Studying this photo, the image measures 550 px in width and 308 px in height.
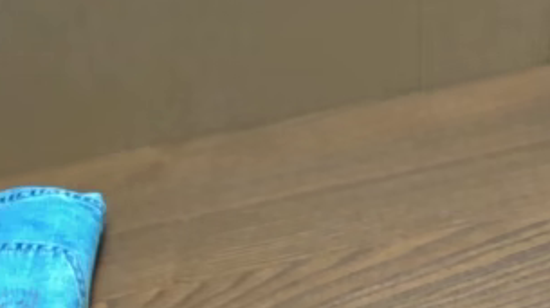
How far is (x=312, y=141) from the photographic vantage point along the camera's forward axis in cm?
56.6

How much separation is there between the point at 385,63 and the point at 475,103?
0.10 meters

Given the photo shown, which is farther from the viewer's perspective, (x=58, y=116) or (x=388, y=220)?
(x=58, y=116)

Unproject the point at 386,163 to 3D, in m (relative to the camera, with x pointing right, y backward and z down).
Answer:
(0.096, -0.506, 0.008)

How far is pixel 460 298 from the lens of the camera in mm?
345

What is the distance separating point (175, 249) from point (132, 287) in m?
0.05

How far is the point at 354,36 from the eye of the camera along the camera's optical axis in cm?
59.7

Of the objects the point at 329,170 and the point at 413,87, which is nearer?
the point at 329,170

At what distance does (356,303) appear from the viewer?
1.166 feet

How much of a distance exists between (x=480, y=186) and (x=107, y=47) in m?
0.36

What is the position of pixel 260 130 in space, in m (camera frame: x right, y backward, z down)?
(-0.015, -0.607, -0.023)

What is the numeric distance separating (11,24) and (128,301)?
0.30m

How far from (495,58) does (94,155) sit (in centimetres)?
43.5

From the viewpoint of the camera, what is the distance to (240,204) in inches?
18.98

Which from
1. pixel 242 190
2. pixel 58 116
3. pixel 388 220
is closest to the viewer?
pixel 388 220

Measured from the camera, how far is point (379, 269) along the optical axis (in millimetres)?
381

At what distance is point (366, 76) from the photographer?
61.7cm

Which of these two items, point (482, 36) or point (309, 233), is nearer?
point (309, 233)

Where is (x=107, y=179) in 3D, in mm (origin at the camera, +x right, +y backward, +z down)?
(-162, -564, 25)

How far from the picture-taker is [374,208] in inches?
17.53

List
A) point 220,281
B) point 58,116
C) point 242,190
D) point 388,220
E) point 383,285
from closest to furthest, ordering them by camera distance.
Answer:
point 383,285, point 220,281, point 388,220, point 242,190, point 58,116

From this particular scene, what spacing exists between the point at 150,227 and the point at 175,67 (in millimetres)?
183

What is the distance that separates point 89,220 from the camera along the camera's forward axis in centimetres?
43.4
